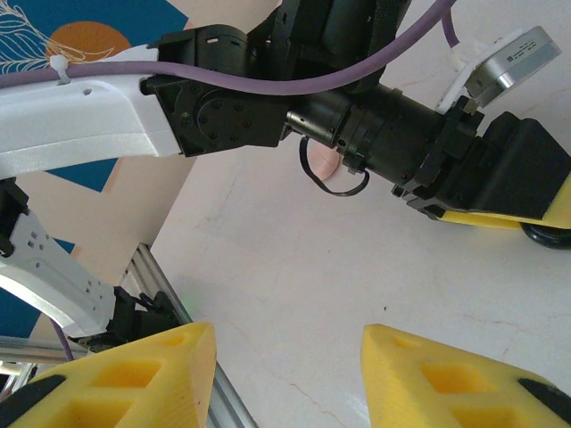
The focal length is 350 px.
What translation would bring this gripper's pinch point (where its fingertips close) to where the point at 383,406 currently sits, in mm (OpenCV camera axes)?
(20, 8, -18)

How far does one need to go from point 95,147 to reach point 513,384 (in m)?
0.236

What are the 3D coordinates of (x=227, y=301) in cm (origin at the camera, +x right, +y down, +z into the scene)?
(-7.8, 12.7, 49.6)

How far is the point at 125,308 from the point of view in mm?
502

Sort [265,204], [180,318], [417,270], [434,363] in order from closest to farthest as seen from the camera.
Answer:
[434,363], [417,270], [265,204], [180,318]

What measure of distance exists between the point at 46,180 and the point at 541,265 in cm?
78.1

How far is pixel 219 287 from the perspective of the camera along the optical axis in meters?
0.523

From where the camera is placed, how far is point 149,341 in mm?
78

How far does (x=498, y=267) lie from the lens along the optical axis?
0.873 feet

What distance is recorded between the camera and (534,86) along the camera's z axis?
0.968 ft

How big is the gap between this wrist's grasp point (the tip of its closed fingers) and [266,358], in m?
0.339

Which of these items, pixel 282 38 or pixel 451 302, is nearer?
pixel 282 38

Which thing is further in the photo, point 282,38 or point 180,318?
point 180,318

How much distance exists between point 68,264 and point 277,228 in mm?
258

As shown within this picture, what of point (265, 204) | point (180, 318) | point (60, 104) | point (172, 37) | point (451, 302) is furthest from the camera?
point (180, 318)

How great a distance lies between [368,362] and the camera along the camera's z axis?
0.285 ft

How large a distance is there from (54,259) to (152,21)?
0.536 metres

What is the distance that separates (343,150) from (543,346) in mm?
186

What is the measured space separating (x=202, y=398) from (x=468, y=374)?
0.058 meters

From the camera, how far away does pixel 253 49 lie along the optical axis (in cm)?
23.3

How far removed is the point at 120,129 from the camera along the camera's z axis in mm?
215

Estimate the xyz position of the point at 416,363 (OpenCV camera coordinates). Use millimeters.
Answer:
(26, 30, 68)

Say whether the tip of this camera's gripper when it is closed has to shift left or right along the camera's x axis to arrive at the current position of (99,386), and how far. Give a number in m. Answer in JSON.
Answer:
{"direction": "left", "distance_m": 0.034}

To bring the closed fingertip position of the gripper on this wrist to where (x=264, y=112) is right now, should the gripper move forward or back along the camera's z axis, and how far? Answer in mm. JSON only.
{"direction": "forward", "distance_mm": 128}

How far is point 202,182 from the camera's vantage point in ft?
2.282

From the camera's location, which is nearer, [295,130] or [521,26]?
[295,130]

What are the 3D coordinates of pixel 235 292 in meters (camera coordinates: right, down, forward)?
(-0.067, 0.113, 0.491)
